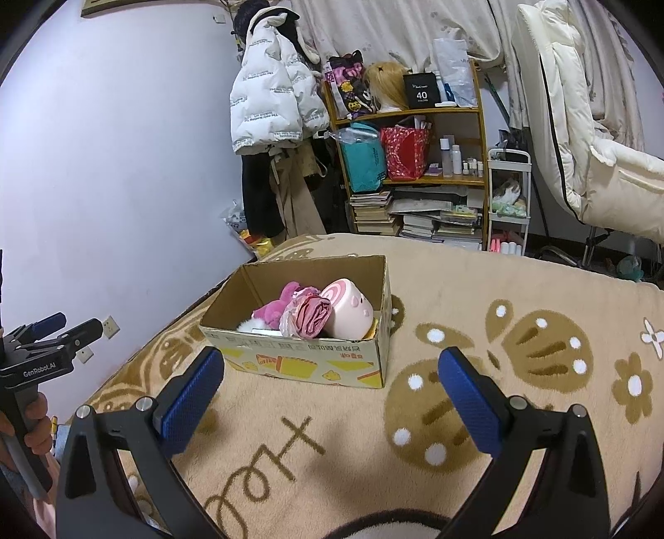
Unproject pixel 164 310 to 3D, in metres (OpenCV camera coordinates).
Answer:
(-0.888, 0.191, 1.143)

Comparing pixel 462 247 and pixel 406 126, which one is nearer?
pixel 462 247

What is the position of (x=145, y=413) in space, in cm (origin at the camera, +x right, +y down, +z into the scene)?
(-5.9, 4.4, 5.7)

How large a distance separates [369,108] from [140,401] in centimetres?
128.3

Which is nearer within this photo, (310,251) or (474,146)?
(310,251)

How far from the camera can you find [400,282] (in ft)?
1.587

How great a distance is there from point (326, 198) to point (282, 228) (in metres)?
0.288

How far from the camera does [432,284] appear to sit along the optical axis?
45.5 cm

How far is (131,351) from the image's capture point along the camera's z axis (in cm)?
98.5

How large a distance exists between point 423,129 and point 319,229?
2.422 ft

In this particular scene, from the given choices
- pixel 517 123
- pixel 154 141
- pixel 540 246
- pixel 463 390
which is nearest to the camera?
pixel 463 390

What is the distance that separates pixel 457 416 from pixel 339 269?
263 mm

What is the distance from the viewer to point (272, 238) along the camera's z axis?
52.87 inches

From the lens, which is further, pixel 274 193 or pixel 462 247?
pixel 274 193

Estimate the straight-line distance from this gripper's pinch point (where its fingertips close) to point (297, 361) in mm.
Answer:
194

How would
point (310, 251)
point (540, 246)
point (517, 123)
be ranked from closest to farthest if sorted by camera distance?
1. point (310, 251)
2. point (517, 123)
3. point (540, 246)

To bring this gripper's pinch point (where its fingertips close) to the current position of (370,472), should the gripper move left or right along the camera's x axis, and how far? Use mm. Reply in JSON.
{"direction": "right", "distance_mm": 42}

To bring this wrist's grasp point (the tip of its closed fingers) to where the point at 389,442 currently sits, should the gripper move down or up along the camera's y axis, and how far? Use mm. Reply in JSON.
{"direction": "down", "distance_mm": 157}

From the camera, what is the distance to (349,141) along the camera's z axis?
1044mm

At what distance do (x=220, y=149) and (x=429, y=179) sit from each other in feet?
3.695

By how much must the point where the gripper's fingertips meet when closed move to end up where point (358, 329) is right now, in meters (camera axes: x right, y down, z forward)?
(0.030, 0.025, 0.152)

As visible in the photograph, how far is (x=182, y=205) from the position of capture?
1.137m

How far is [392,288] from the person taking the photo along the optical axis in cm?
47.2

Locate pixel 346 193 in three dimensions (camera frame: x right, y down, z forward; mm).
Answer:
(81, -439, 1331)

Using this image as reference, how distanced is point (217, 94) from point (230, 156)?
412mm

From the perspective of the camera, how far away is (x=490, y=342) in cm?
31.2

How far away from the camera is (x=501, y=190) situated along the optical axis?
924 millimetres
